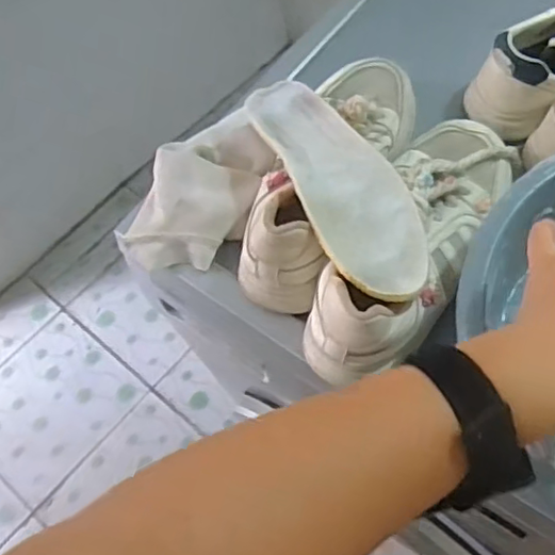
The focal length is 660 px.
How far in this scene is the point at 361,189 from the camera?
1.653 feet

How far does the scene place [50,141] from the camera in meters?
1.60

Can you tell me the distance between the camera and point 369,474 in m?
0.25

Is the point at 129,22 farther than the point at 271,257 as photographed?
Yes

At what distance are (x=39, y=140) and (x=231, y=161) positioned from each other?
3.577ft

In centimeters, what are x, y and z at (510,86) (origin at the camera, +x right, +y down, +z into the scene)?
(20.8, -17.1, 55.4)

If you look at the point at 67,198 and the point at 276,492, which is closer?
the point at 276,492

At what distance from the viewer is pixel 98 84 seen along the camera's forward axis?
1.62 m

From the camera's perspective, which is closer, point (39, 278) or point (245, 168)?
point (245, 168)

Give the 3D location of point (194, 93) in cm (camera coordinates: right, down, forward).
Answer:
(-21.4, -49.4, 177.8)

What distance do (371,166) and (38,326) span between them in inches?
48.04

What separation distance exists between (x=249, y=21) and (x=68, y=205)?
65.6cm

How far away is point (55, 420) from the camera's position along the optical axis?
4.880ft

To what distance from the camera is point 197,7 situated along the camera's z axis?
165.4 centimetres

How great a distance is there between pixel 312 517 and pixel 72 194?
1.50m

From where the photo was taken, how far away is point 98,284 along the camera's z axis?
62.61 inches

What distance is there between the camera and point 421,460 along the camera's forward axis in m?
0.26

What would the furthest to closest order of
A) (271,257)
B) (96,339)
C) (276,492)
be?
(96,339), (271,257), (276,492)

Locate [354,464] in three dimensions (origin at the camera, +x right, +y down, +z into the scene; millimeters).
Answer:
(30, 70, 253)

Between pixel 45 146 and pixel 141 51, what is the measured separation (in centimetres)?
32.1

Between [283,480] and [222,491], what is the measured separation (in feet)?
0.07

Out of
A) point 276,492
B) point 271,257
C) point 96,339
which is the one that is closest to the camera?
point 276,492

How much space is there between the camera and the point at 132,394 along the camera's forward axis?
59.75 inches
